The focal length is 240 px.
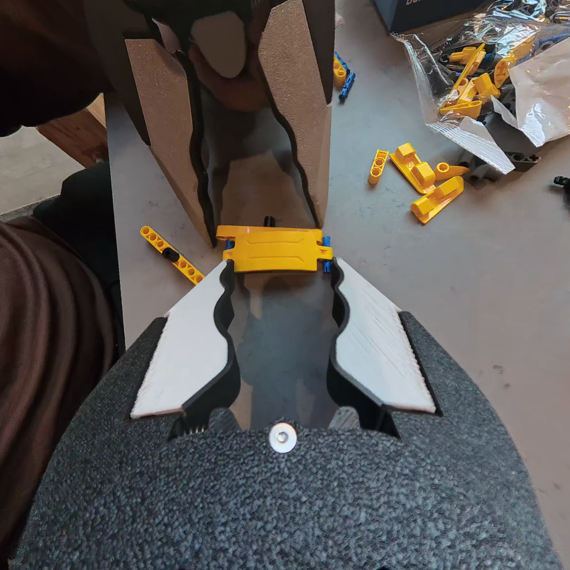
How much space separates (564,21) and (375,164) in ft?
0.492

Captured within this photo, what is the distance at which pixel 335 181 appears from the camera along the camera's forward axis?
0.552ft

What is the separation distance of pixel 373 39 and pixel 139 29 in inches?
7.34

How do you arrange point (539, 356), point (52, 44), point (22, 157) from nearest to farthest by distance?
1. point (539, 356)
2. point (52, 44)
3. point (22, 157)

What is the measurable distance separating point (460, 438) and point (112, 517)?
0.235 feet

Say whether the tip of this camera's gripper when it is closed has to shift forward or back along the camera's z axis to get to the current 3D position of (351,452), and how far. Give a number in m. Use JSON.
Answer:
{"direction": "back", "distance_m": 0.103}

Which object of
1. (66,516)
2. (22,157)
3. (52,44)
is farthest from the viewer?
(22,157)

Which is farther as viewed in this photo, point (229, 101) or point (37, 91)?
point (37, 91)

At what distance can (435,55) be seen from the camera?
0.549 ft

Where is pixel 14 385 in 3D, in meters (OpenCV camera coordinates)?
(-0.197, 0.073, 0.174)

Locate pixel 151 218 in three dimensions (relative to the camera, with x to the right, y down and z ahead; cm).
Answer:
(-10.0, -4.9, 17.9)

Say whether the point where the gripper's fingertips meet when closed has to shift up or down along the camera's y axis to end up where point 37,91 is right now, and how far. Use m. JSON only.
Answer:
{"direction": "up", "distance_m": 0.157}

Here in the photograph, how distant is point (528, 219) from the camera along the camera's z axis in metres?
0.145

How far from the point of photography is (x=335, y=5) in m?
0.209

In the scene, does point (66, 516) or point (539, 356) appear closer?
point (66, 516)

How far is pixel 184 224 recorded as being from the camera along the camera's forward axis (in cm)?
17.5

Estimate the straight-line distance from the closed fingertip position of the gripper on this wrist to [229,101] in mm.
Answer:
111

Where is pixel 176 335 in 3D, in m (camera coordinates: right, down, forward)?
(-0.037, 0.017, 0.082)

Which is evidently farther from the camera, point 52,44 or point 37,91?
point 37,91

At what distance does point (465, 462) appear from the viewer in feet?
0.169

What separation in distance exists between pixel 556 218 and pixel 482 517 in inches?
7.18

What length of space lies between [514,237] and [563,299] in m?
0.042

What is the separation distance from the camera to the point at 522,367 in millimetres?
127

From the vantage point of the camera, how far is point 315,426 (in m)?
0.132

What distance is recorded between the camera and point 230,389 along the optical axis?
0.072m

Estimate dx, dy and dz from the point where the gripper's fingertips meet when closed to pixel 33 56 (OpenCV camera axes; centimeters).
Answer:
(-19.4, -16.2, 3.2)
